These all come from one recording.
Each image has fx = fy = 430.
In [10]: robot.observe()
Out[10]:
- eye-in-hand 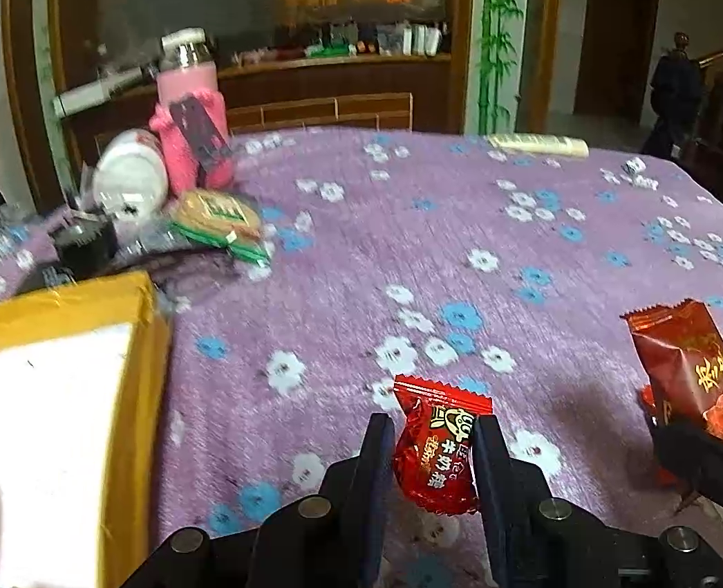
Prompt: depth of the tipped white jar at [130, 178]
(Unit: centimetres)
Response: 37.6

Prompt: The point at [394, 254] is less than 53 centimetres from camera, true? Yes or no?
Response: Yes.

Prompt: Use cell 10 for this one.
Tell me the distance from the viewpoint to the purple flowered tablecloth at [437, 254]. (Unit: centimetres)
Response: 32.0

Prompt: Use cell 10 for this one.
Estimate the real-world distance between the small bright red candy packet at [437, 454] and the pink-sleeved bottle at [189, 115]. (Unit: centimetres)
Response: 39.0

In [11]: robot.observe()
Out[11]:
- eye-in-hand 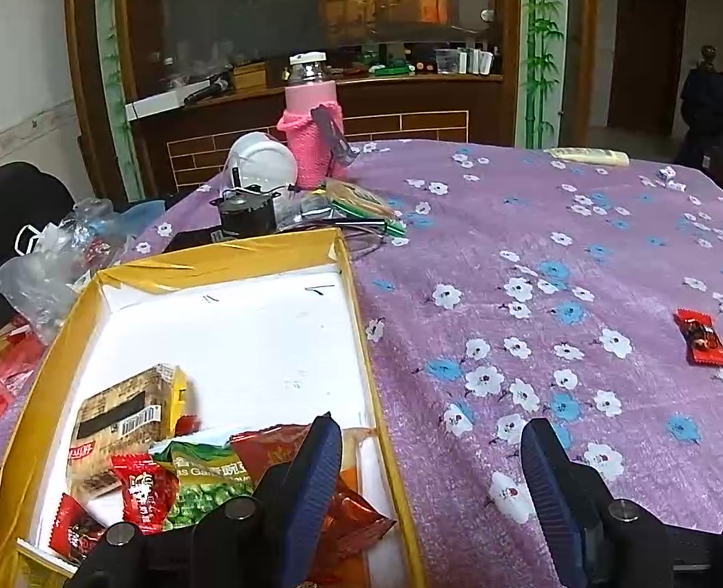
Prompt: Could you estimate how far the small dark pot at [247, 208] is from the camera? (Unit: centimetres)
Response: 40.4

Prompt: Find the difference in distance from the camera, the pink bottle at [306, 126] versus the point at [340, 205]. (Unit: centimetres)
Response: 9.7

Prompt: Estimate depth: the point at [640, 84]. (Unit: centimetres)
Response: 356.0

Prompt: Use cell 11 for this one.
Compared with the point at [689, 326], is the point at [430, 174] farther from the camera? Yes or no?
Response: Yes.

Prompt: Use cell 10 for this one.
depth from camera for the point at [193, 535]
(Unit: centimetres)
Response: 7.0

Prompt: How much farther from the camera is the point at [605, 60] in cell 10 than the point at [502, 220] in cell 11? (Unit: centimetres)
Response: 310.0

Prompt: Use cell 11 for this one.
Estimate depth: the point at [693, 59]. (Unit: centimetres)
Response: 320.7

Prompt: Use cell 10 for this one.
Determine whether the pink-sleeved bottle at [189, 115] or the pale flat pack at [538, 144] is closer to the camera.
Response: pink-sleeved bottle

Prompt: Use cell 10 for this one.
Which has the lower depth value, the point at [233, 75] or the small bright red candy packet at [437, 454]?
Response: small bright red candy packet at [437, 454]

